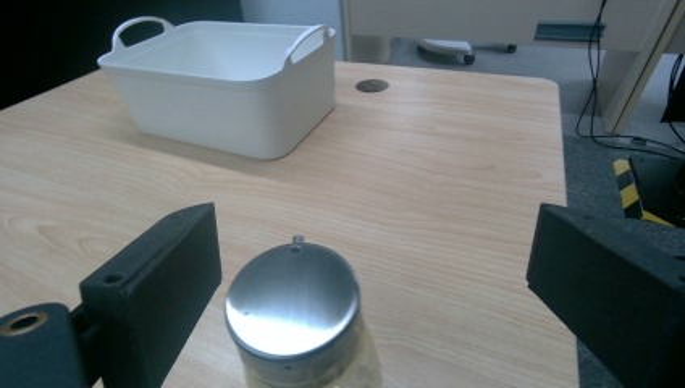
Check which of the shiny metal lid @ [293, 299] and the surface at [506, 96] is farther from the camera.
surface at [506, 96]
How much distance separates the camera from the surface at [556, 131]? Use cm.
39.3
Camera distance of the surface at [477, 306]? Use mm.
238
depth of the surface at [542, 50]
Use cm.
205.8
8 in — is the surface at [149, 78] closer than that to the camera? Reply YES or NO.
NO
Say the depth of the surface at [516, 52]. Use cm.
208.2
